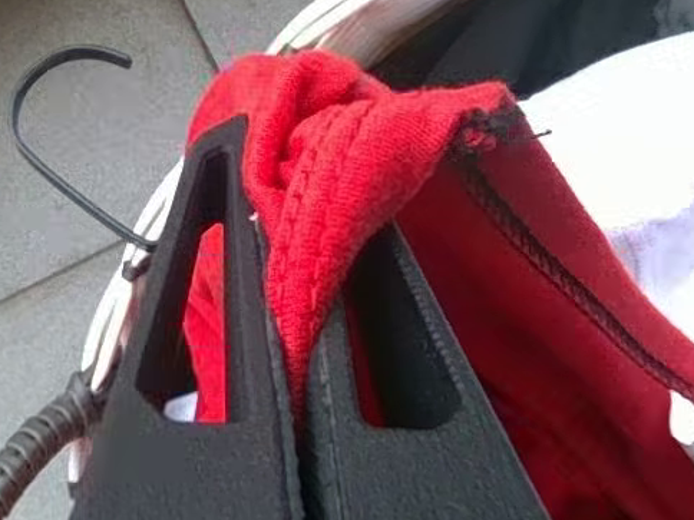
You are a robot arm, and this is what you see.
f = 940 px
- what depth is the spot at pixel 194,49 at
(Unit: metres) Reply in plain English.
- The distance between the lens and the spot at pixel 194,49 is 0.600 m.
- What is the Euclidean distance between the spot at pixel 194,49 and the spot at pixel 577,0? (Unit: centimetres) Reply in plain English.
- The real-world distance between the spot at pixel 194,49 and the spot at pixel 577,0 is approximately 34.2 cm.
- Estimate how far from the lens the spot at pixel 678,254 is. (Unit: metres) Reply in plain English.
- The distance from the camera to the spot at pixel 678,254 is 0.272 m.
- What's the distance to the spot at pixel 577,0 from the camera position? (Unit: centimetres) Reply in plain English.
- Along the camera's viewing axis, the spot at pixel 577,0 is 31.1 cm out.
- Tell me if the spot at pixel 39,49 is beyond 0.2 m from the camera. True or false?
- true
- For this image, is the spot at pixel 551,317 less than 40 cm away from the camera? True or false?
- true
